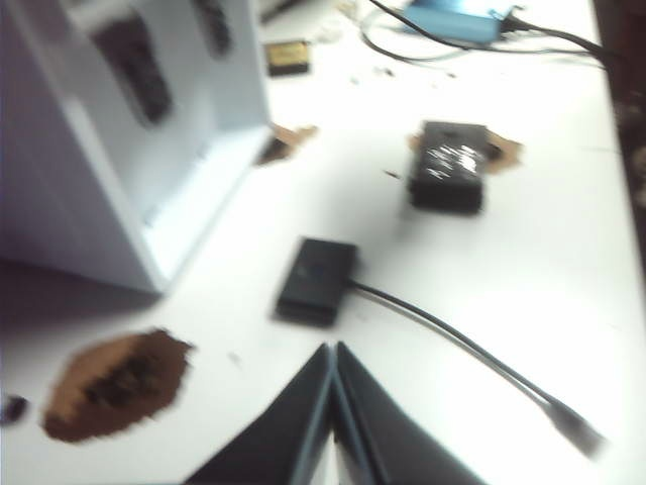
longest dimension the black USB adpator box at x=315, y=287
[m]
0.067 meters or so.

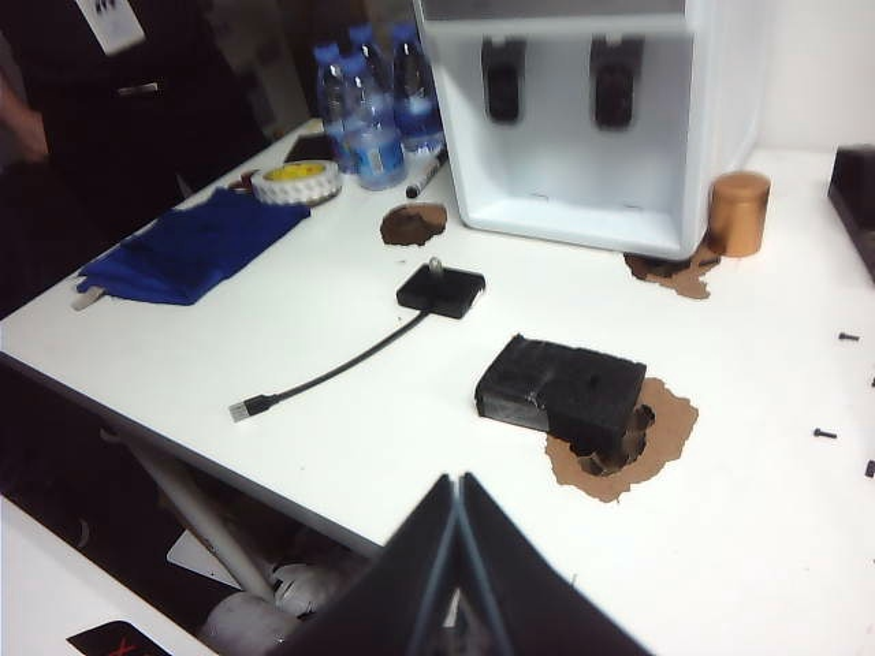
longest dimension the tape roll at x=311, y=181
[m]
0.112 meters or so.

